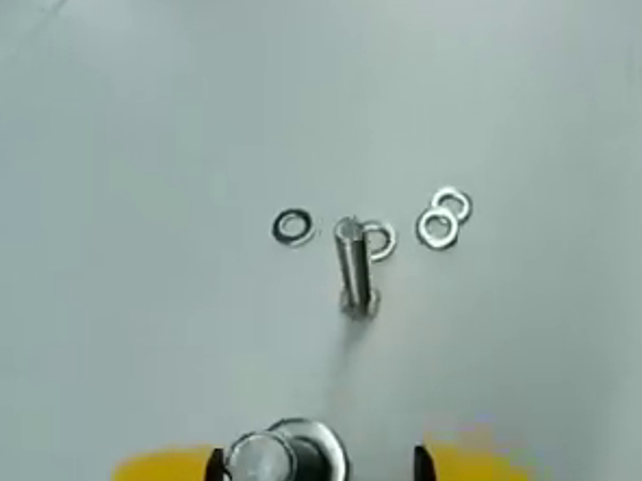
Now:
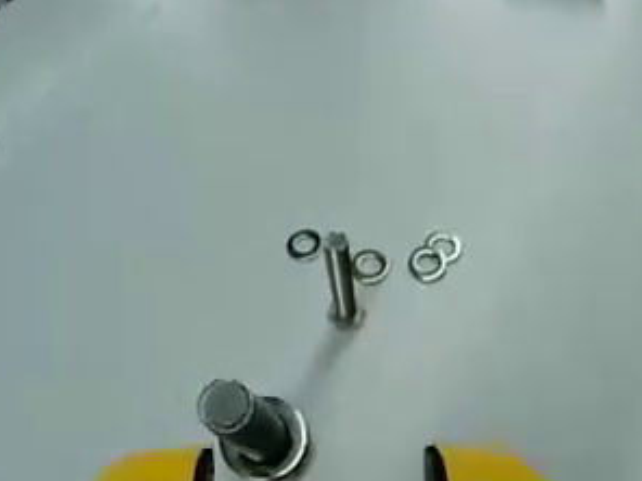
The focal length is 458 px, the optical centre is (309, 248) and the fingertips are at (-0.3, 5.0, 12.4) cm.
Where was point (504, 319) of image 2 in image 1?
[528, 281]
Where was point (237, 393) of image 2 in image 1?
[274, 449]
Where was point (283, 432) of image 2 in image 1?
[320, 461]
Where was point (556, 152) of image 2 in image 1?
[545, 85]
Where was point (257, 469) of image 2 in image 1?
out of view
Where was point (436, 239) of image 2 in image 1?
[441, 197]
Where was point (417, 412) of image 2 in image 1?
[455, 401]
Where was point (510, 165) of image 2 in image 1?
[501, 106]
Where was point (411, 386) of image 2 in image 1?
[440, 372]
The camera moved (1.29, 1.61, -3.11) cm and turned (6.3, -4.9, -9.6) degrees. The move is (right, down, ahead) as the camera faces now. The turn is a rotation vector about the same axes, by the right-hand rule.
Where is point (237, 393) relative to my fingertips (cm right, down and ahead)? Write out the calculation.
In image 1: (274, 449)
Lens distortion: noticeable, but triangulation still works here
With the camera's turn undone = (274, 449) rotated by (-6.3, 4.9, 9.6) degrees = (273, 505)
Disparity in y = 505 - 393 = 112 px
Pixels from centre = 505 - 248 = 257 px
Depth = (focal length × move down - pixels from centre × move ahead) / disparity = (458 × 1.61 - 257 × (-3.11)) / 112 = (737.38 - (-799.27)) / 112 = 1536.65 / 112 = 13.7 cm
Right of the camera ≈ -2.3 cm
Down from the camera ≈ 4.6 cm
Offset = (right, down, depth) - fingertips = (-2.3, 4.6, 13.7) - (-0.3, 5.0, 12.4) = (-2.0, -0.4, 1.3) cm
If I closed now, would that point be between the fingertips? maybe
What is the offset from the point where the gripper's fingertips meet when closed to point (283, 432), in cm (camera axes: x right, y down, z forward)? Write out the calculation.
In image 1: (320, 461)
Lens distortion: noticeable, but triangulation still works here
With the camera's turn undone = (320, 461) rotated by (-6.3, 4.9, 9.6) degrees = (319, 528)
Disparity in y = 528 - 432 = 96 px
Pixels from centre = 528 - 248 = 280 px
Depth = (focal length × move down - pixels from centre × move ahead) / disparity = (458 × 1.61 - 280 × (-3.11)) / 96 = (737.38 - (-870.8)) / 96 = 1608.18 / 96 = 16.8 cm
Right of the camera ≈ -1.0 cm
Down from the camera ≈ 7.2 cm
Offset = (right, down, depth) - fingertips = (-1.0, 7.2, 16.8) - (-0.3, 5.0, 12.4) = (-0.7, 2.2, 4.4) cm
If I closed now, would that point be between the fingertips? no
